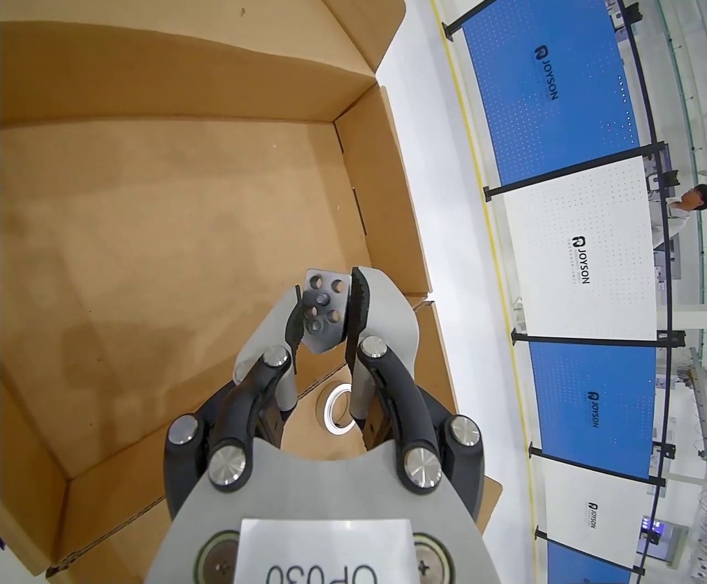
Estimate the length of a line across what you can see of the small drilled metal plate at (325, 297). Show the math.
Physical span ≈ 3.8 cm
Opposite edges: (318, 353), (329, 271)
Span in pixels = sqrt((329 - 318)^2 + (353 - 271)^2) = 83 px
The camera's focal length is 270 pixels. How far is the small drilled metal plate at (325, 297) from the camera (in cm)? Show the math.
Depth = focal length * physical span / span in pixels = 270 * 3.8 / 83 = 12.4 cm
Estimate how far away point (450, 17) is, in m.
2.165
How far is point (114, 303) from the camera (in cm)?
16.5
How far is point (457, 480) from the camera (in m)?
0.061
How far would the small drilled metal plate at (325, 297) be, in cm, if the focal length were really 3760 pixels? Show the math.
Depth = focal length * physical span / span in pixels = 3760 * 3.8 / 83 = 172.1 cm
